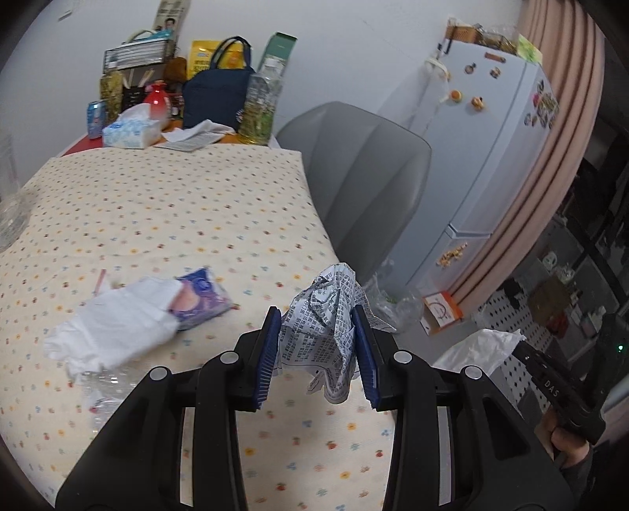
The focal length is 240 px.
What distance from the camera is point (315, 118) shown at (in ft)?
2.179

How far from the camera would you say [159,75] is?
21.33 inches

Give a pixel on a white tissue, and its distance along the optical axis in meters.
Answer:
(114, 318), 0.132 meters

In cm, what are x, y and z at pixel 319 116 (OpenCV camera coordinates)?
(1.6, -41.6, 66.4)

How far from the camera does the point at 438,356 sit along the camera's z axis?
1111mm

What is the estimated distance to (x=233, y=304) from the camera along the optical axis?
229mm

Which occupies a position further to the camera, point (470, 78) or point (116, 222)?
point (470, 78)

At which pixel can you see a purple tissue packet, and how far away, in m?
[201, 295], 0.202 m

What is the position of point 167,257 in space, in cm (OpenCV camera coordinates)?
(-16.9, 0.6, 24.2)

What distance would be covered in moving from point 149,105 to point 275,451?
642 millimetres

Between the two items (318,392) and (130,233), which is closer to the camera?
(318,392)

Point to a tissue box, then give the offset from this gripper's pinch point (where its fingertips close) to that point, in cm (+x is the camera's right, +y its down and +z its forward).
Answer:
[132, 130], offset (-40.3, -30.4, 24.0)

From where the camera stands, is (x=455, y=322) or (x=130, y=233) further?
(x=455, y=322)

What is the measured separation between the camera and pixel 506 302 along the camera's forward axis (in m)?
1.696

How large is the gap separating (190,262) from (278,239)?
0.121m

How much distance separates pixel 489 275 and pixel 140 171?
1565 millimetres

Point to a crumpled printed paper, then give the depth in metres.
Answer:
(323,326), 0.107 metres

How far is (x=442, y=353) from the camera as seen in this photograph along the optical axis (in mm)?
1135

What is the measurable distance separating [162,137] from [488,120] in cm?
112.0

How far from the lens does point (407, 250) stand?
117.0 centimetres

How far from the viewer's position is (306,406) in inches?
6.86

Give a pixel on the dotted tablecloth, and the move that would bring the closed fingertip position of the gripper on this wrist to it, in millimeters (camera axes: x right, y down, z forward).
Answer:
(177, 212), offset (-193, -90, 170)
